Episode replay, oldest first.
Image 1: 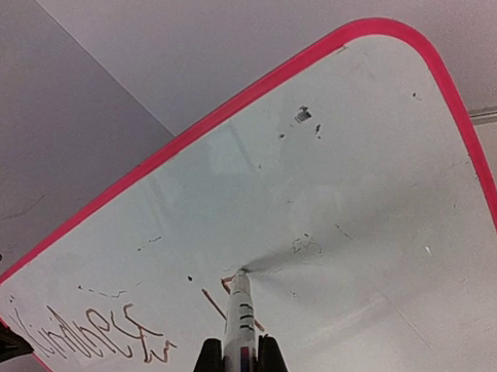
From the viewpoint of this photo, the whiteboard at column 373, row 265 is 149 mm away.
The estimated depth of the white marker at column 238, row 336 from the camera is 102 mm.
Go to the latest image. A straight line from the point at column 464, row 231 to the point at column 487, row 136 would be 339 mm long.
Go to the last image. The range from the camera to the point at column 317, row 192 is 141 mm.
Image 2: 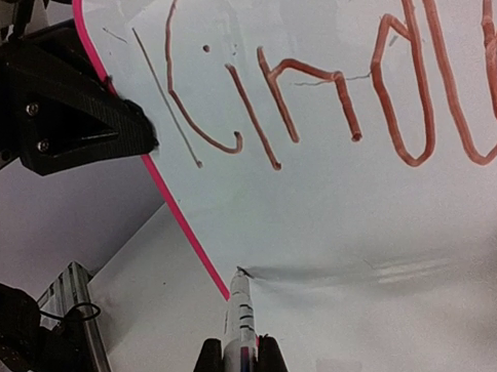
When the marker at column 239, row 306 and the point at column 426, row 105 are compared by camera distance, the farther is the marker at column 239, row 306.
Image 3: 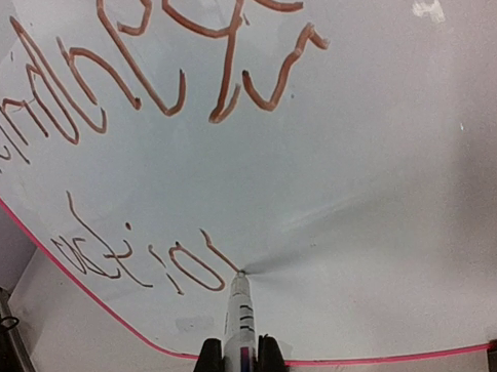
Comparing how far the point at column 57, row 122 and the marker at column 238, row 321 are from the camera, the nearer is the marker at column 238, row 321.
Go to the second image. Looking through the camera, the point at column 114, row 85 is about 141 mm away.
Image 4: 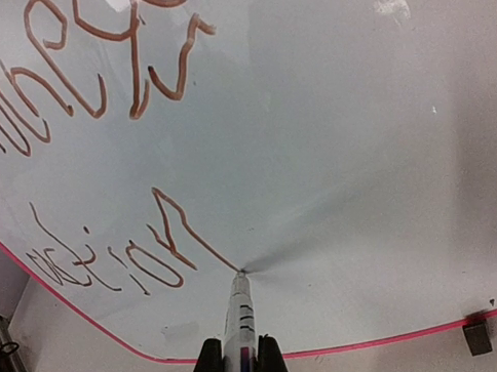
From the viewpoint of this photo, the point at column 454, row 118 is 100 mm away.
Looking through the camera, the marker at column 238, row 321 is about 114 mm away.
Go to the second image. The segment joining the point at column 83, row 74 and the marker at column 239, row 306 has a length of 121 mm.
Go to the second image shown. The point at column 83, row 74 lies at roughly 144 mm from the camera.
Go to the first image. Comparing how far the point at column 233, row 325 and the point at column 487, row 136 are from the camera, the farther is the point at column 487, row 136.
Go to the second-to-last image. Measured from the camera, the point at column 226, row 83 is 107 mm away.
